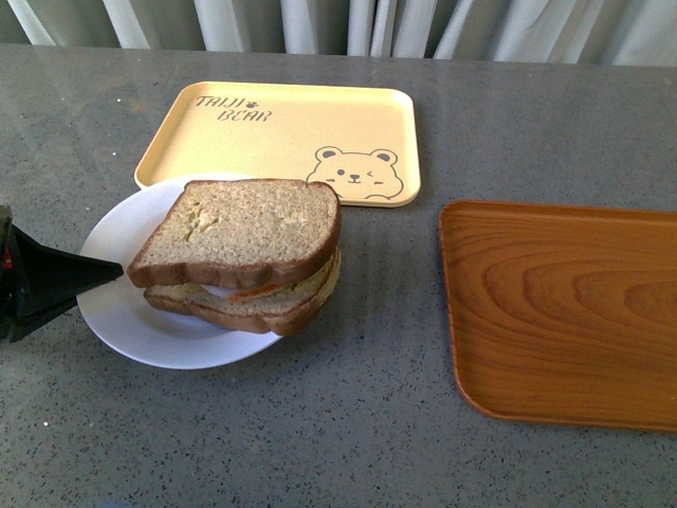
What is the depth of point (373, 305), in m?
0.363
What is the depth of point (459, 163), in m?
0.491
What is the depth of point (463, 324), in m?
0.349
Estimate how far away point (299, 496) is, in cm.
26.9
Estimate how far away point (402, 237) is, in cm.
41.1
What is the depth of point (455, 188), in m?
0.461
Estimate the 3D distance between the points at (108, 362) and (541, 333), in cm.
35.3
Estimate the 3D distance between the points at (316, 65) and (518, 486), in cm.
59.2
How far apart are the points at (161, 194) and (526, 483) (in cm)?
37.3
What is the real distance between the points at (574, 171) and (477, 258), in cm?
20.2
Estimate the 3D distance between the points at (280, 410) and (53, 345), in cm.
19.5
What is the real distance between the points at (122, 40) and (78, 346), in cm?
56.2
